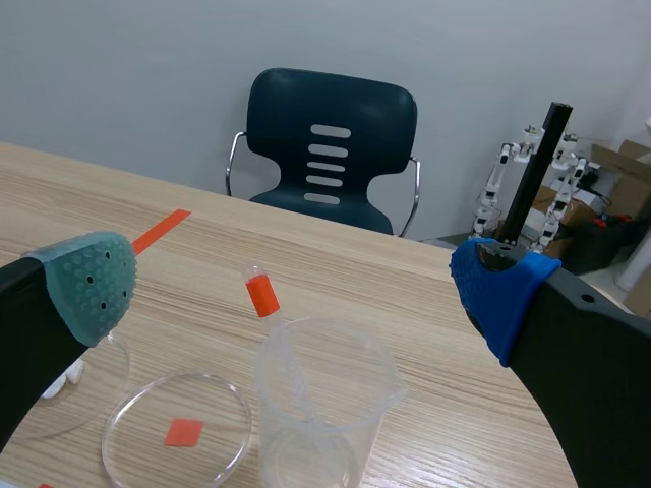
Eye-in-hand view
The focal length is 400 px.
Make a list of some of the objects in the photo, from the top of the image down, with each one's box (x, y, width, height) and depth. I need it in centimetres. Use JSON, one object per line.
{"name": "dark blue chair", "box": [226, 68, 194, 169], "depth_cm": 108.9}
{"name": "cardboard box", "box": [591, 140, 60, 80], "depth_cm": 183.8}
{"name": "cardboard box", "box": [532, 186, 65, 43], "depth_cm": 174.7}
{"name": "red tape strip", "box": [132, 209, 59, 46], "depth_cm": 48.7}
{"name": "clear plastic beaker", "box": [255, 318, 151, 170], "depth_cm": 23.4}
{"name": "clear petri dish", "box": [13, 331, 116, 108], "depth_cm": 28.6}
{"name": "white cotton ball", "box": [65, 359, 19, 26], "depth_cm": 28.1}
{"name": "clear petri dish", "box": [102, 371, 150, 117], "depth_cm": 24.8}
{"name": "white cotton ball", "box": [42, 374, 24, 26], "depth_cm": 27.5}
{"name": "red tape strip", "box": [164, 419, 39, 28], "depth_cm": 26.5}

